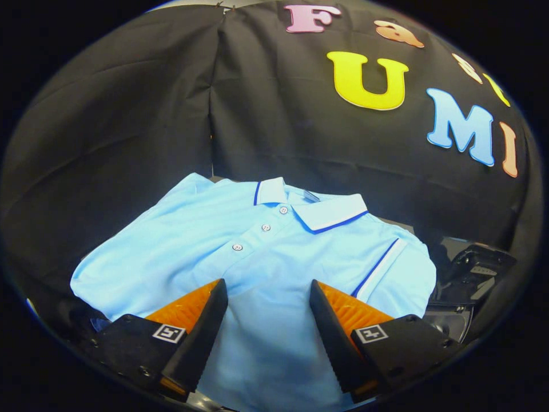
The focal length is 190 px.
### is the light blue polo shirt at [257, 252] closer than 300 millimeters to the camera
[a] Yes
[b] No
[a] Yes

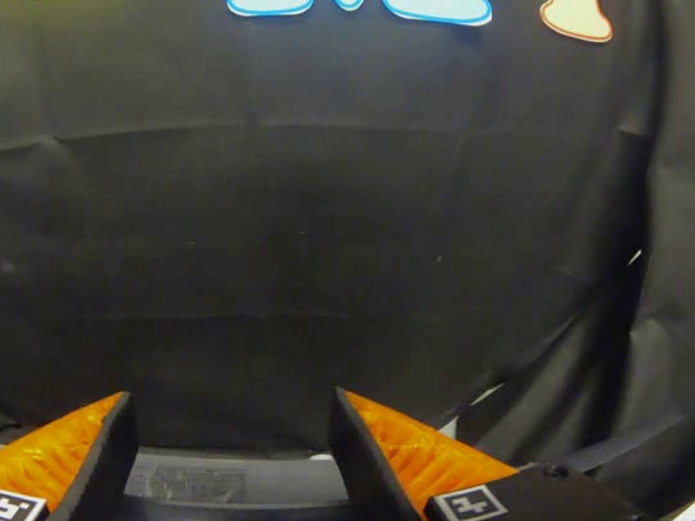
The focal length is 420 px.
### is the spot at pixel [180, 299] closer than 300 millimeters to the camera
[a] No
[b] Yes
[a] No

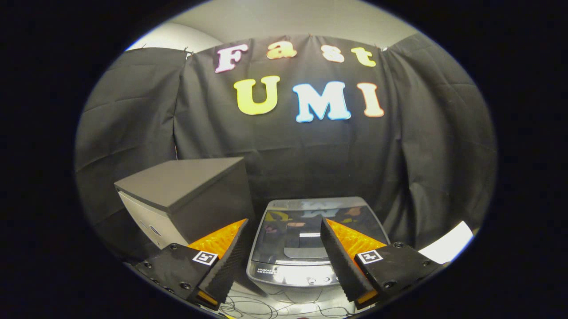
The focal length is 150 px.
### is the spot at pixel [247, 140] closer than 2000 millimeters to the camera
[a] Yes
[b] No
[a] Yes

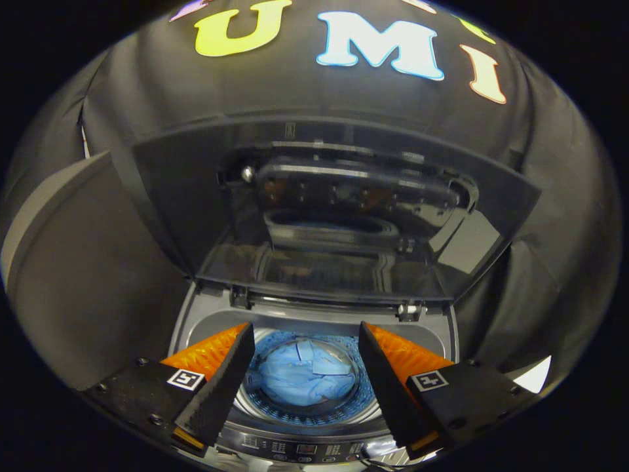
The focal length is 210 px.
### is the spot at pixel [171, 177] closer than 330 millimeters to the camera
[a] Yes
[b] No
[a] Yes

